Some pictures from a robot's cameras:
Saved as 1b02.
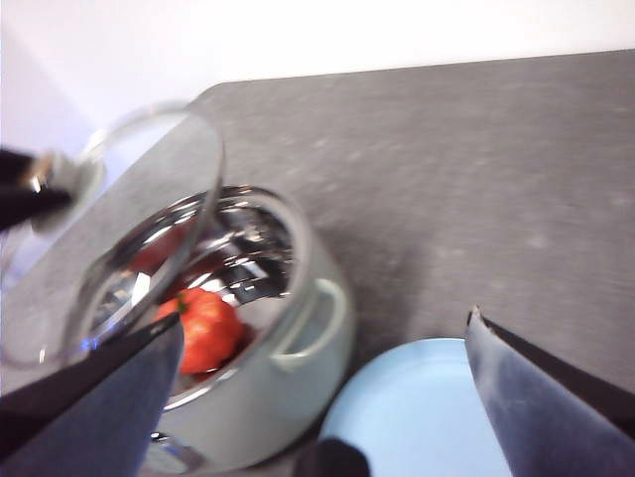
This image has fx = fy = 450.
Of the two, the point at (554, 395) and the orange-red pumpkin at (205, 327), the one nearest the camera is the point at (554, 395).
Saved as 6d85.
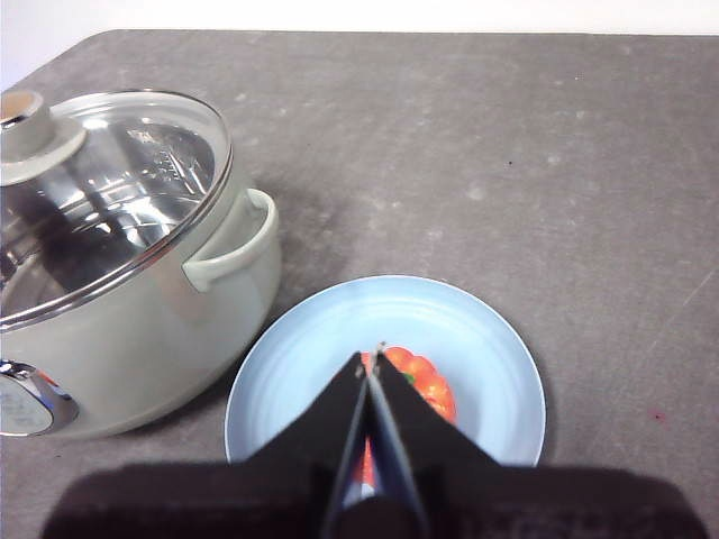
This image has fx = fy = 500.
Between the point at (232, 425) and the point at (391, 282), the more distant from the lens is the point at (391, 282).
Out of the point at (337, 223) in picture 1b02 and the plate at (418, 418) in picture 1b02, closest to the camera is the plate at (418, 418) in picture 1b02.
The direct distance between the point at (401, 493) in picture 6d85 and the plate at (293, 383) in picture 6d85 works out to twenty-nine centimetres.
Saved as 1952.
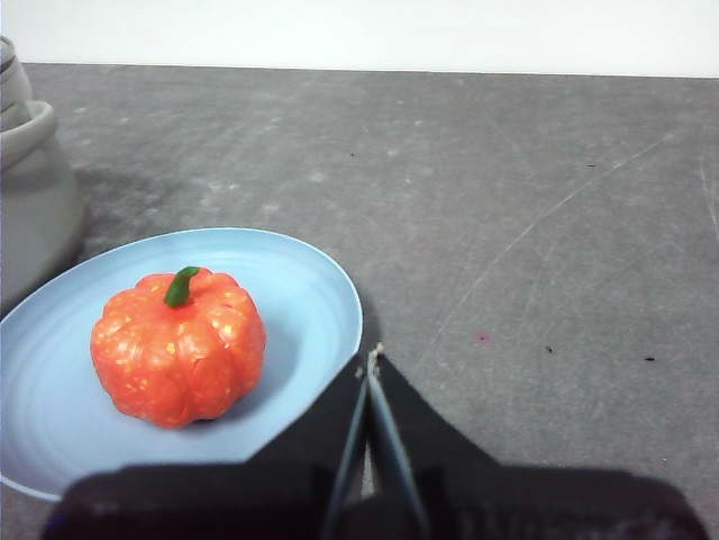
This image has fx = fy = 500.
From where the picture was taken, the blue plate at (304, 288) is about thirty-three centimetres away.
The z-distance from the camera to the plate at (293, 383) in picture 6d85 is thirty-six centimetres.
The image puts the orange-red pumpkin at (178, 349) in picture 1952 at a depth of twenty-two centimetres.
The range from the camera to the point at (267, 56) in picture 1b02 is ninety-one centimetres.
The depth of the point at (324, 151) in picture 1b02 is sixty-nine centimetres.
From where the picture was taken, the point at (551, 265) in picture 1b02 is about forty-two centimetres away.
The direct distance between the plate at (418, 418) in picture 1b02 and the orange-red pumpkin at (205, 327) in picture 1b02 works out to nineteen centimetres.
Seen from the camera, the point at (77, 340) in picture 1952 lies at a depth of thirty centimetres.
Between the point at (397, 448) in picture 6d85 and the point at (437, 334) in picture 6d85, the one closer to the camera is the point at (397, 448) in picture 6d85.
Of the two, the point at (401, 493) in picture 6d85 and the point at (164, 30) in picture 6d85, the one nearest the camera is the point at (401, 493) in picture 6d85.
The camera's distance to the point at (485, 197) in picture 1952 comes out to forty-three centimetres.
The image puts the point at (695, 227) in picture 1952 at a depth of thirty-eight centimetres.
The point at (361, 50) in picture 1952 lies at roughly seventy-three centimetres from the camera.
